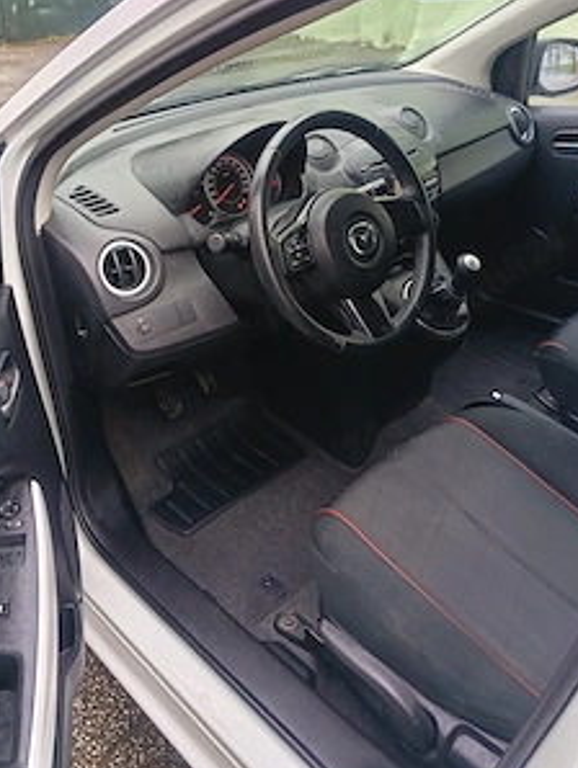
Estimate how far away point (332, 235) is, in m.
1.070
